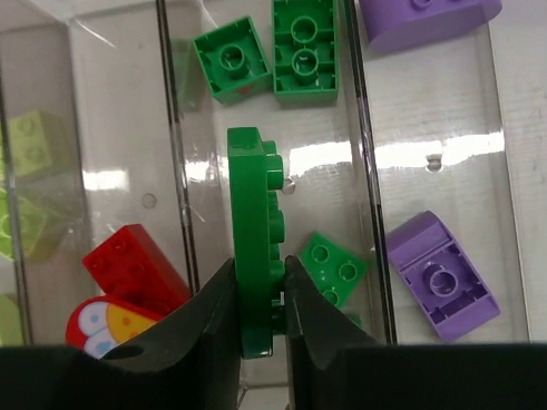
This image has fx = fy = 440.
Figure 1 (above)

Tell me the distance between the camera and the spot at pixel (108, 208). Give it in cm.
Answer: Measured from the camera, the spot at pixel (108, 208) is 25.4 centimeters away.
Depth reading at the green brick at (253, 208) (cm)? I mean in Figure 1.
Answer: The distance from the camera to the green brick at (253, 208) is 11.4 centimeters.
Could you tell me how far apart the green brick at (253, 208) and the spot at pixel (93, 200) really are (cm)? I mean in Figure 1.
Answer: Measured point to point, the green brick at (253, 208) and the spot at pixel (93, 200) are 17.3 centimeters apart.
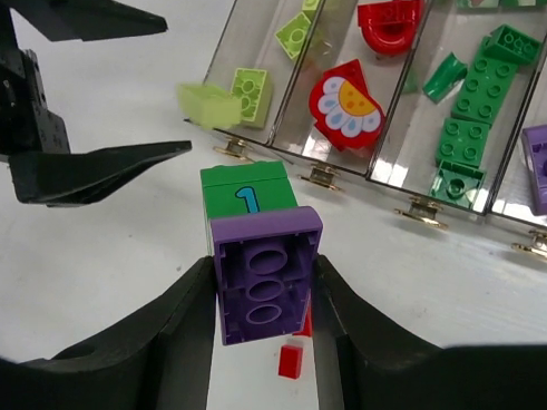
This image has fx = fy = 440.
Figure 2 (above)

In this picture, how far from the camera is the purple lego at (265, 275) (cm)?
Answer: The distance from the camera to the purple lego at (265, 275) is 14.2 centimeters.
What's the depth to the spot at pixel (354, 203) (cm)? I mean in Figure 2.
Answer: The spot at pixel (354, 203) lies at roughly 36.4 centimeters from the camera.
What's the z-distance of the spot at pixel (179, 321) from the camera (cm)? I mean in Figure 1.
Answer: From where the picture was taken, the spot at pixel (179, 321) is about 9.0 centimeters away.
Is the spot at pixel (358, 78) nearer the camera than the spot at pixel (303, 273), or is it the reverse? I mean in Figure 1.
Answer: Looking at the spot at pixel (358, 78) and the spot at pixel (303, 273), what sits nearer the lens is the spot at pixel (303, 273).
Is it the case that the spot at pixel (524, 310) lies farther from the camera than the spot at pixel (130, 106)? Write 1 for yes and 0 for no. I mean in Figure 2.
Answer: 0
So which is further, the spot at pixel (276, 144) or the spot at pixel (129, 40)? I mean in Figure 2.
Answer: Between the spot at pixel (276, 144) and the spot at pixel (129, 40), the greater distance from the camera belongs to the spot at pixel (129, 40).
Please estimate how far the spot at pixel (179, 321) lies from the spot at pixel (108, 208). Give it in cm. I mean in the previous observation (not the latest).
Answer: The segment joining the spot at pixel (179, 321) and the spot at pixel (108, 208) has a length of 18.2 centimeters.
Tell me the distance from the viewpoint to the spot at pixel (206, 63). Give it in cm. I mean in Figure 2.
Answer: The camera depth at the spot at pixel (206, 63) is 44.5 centimeters.
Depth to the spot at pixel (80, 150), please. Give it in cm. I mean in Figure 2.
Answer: Along the camera's viewing axis, the spot at pixel (80, 150) is 49.8 centimeters out.
